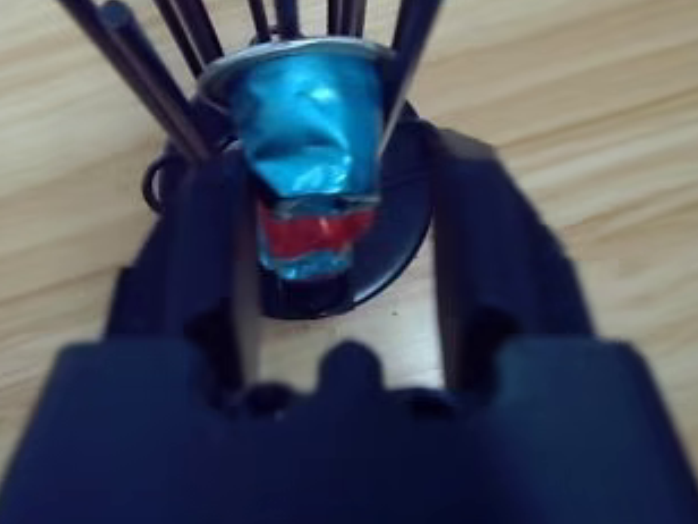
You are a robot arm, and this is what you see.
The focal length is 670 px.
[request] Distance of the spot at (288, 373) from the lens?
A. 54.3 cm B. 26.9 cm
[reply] B
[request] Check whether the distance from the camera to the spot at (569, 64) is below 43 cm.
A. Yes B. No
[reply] A
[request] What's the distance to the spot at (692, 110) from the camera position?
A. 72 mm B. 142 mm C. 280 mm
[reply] C
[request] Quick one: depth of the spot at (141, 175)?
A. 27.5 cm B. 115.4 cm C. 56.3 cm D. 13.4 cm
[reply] A
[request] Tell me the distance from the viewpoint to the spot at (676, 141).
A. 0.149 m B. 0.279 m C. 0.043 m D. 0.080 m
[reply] B
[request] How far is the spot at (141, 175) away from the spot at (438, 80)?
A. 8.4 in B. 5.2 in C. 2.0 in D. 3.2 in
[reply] B
